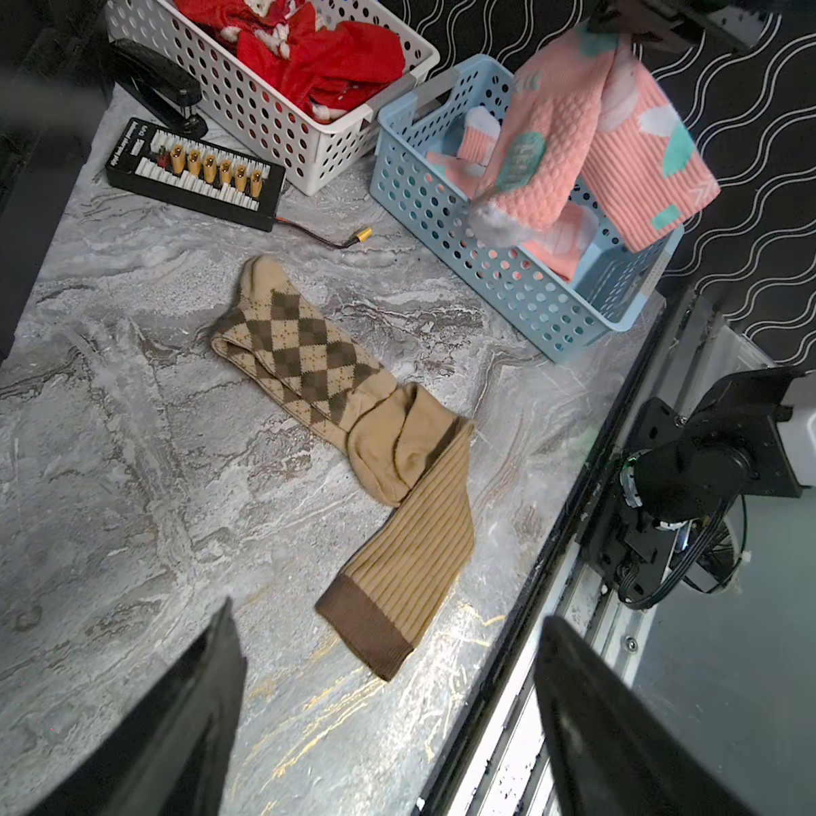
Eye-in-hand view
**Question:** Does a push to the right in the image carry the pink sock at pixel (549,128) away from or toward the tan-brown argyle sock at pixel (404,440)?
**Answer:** away from

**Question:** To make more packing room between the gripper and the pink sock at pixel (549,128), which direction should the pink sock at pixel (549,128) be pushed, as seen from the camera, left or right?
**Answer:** right

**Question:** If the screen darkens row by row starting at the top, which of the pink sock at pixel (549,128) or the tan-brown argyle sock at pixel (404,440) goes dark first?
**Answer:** the pink sock

